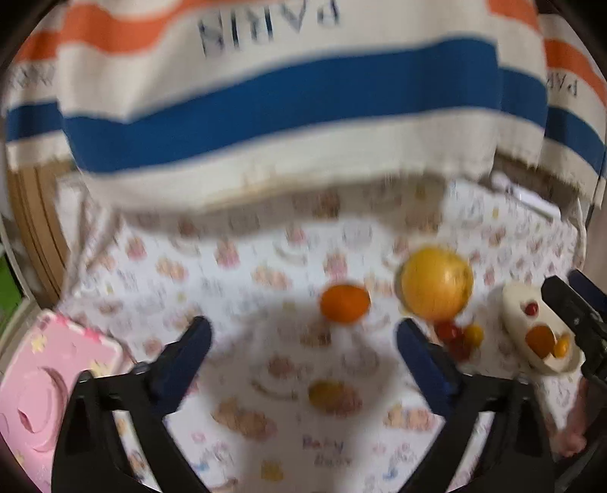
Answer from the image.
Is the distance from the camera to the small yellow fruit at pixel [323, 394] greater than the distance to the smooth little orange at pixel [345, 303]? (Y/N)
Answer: N.
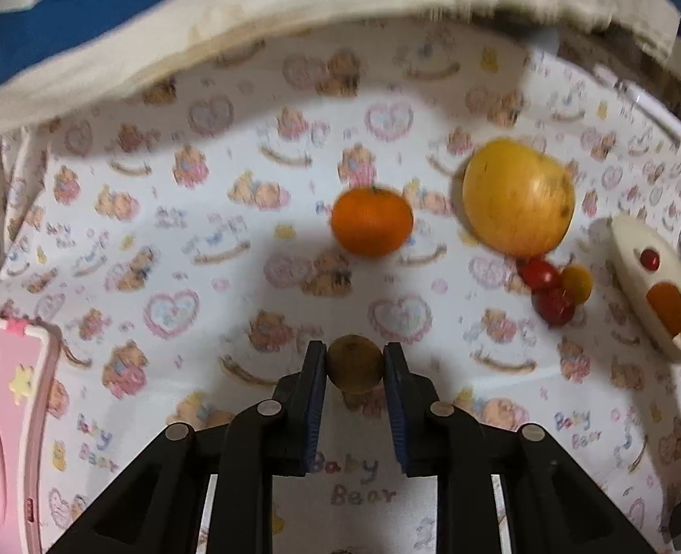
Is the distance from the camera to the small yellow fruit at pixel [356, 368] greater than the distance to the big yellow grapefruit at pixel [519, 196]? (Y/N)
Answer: N.
